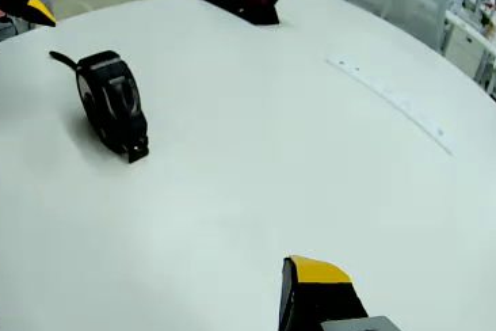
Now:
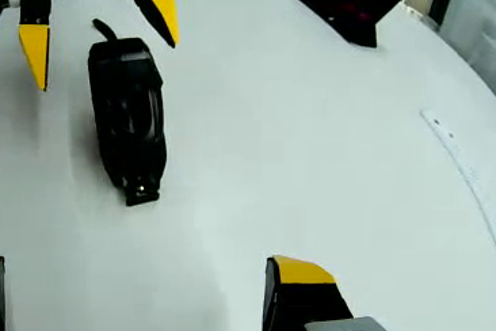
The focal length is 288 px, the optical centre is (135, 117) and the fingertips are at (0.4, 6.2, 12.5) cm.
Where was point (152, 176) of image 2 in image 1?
[141, 138]
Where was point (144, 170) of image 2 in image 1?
[134, 134]
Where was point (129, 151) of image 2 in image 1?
[123, 124]
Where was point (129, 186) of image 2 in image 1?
[128, 148]
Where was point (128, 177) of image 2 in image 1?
[125, 143]
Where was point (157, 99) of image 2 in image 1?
[133, 85]
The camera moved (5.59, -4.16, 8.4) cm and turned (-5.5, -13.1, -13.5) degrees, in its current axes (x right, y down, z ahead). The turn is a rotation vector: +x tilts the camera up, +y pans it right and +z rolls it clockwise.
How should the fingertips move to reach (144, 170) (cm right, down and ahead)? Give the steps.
Match in image 1: (134, 134)
Lens distortion: small
Without the rotation = (134, 134) rotated by (5.5, 13.1, 13.5) degrees = (200, 114)
Parallax in x = 200 − 144 = 56 px
Pixels from centre = 200 − 135 = 65 px
Depth = (focal length × move right − pixels from centre × move ahead) ÷ parallax = (288 × 5.59 − 65 × 8.4) ÷ 56 = (1609.92 − 546) ÷ 56 = 1063.92 ÷ 56 = 19.0 cm
Right of the camera = (x − centre x) × depth ÷ focal length = (144 − 135) × 19.0 ÷ 288 = 0.6 cm
Down from the camera = (y − centre y) × depth ÷ focal length = (170 − 117) × 19.0 ÷ 288 = 3.5 cm
Offset = (right, down, depth) − fingertips = (0.6, 3.5, 19.0) − (0.4, 6.2, 12.5) = (0.2, -2.7, 6.5) cm
Is that point where the fingertips would close? no
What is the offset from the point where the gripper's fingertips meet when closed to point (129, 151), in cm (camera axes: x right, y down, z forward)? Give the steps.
Match in image 1: (123, 124)
Lens distortion: small
Without the rotation = (123, 124) rotated by (5.5, 13.1, 13.5) degrees = (191, 101)
Parallax in x = 191 − 129 = 62 px
Pixels from centre = 191 − 135 = 56 px
Depth = (focal length × move right − pixels from centre × move ahead) ÷ parallax = (288 × 5.59 − 56 × 8.4) ÷ 62 = (1609.92 − 470.4) ÷ 62 = 1139.52 ÷ 62 = 18.4 cm
Right of the camera = (x − centre x) × depth ÷ focal length = (129 − 135) × 18.4 ÷ 288 = -0.4 cm
Down from the camera = (y − centre y) × depth ÷ focal length = (151 − 117) × 18.4 ÷ 288 = 2.2 cm
Offset = (right, down, depth) − fingertips = (-0.4, 2.2, 18.4) − (0.4, 6.2, 12.5) = (-0.8, -4.0, 5.9) cm
Is that point where the fingertips would close? no
